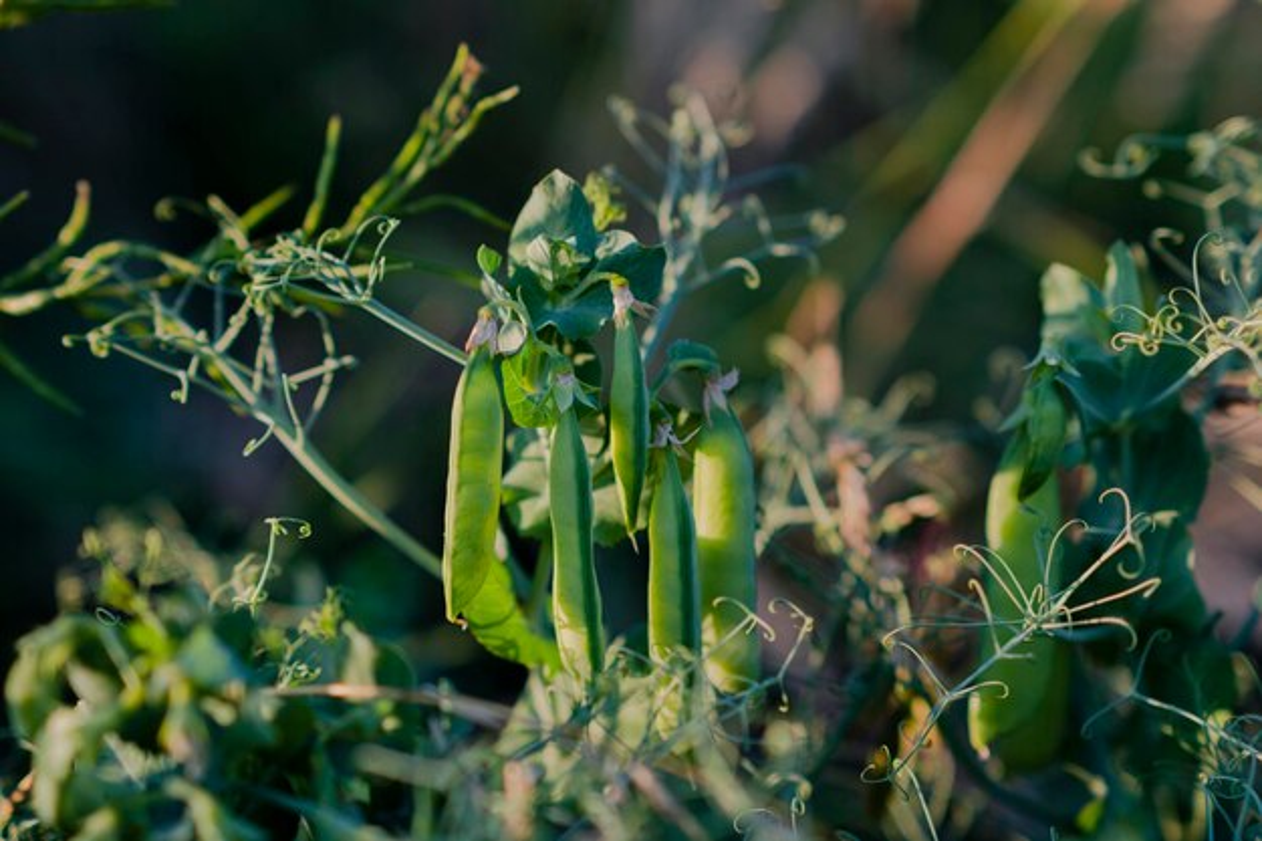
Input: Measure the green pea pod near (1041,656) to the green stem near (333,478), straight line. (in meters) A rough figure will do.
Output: 0.15 metres
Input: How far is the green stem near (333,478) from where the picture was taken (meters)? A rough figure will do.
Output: 0.44 metres
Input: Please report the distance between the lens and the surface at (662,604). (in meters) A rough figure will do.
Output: 0.41 metres
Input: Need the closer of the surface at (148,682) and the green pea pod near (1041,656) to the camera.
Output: the surface at (148,682)
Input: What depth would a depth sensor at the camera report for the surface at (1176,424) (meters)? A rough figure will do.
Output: 0.47 metres
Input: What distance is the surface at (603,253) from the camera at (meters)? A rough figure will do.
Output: 0.41 metres
